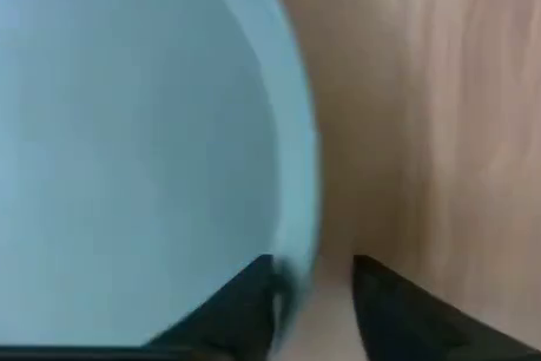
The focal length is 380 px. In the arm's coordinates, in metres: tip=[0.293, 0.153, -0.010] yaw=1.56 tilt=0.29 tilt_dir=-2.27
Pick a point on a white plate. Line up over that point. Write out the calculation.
White plate: pixel (112, 151)
Spot straight below the gripper: (319, 272)
Gap right in the image: about -0.060 m
Gap up in the image: about 0.034 m
Image right, in the arm's axes = (cos(yaw), sin(yaw)) = (cos(1.56), sin(1.56)) = (0.011, 1.000)
Image up, in the arm's axes = (-sin(yaw), cos(yaw)) = (-1.000, 0.011)
Move = gap right * image right + gap up * image up = -0.060 * (0.011, 1.000) + 0.034 * (-1.000, 0.011) = (-0.035, -0.060) m
New position = tip + move = (0.293, 0.153) + (-0.035, -0.060) = (0.258, 0.093) m
Length of the move = sqrt((-0.035)^2 + (-0.060)^2) = 0.069 m
Lined up before the move (within 0.02 m)? 0.069 >= 0.02, so no
